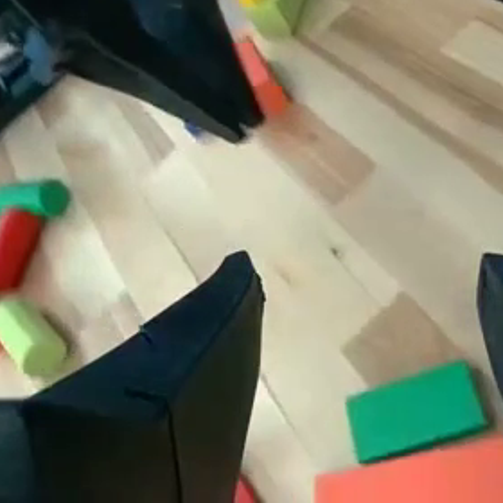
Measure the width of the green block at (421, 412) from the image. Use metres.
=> 0.030 m.
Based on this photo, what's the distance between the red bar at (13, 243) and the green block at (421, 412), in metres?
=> 0.342 m.
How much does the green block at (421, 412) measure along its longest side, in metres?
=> 0.059 m.
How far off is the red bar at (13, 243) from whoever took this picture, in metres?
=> 0.446 m.
